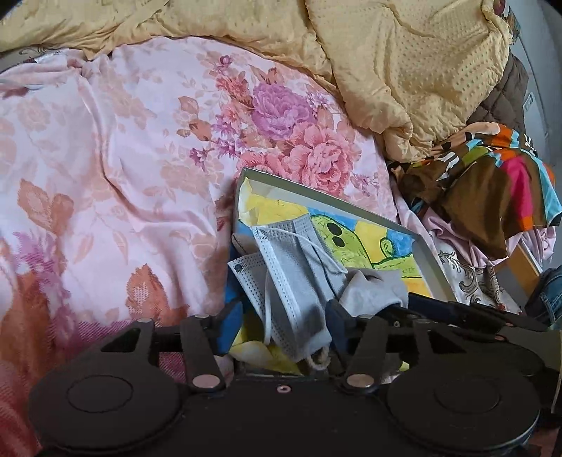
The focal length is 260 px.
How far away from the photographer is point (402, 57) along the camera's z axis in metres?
0.585

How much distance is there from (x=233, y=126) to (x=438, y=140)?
51.5cm

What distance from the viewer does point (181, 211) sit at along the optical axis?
224 mm

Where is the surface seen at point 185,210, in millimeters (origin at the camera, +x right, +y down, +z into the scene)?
(-90, -29, 226)

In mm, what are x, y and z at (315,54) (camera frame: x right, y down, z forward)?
(65, -384, 434)

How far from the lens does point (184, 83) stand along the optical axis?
1.025ft

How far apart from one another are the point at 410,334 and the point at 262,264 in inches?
4.45

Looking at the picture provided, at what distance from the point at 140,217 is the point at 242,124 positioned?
228 millimetres

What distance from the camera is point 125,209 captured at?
0.204 m

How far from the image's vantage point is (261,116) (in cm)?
38.7

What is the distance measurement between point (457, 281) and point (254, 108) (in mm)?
511

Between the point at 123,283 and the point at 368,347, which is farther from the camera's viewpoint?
the point at 123,283

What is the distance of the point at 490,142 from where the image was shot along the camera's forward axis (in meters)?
0.490

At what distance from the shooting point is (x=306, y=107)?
1.449ft

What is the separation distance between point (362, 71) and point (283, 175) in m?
0.370

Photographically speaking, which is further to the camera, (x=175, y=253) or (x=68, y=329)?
(x=175, y=253)

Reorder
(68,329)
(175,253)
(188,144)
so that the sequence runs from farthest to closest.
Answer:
(188,144), (175,253), (68,329)

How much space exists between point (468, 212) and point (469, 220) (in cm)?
1.7

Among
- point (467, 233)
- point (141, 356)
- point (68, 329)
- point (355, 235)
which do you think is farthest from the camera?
point (467, 233)

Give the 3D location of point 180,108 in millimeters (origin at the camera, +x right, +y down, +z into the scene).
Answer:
(-141, -183, 304)

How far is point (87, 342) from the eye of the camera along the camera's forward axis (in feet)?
0.391

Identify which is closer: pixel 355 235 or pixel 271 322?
pixel 271 322

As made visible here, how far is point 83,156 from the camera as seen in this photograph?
166mm
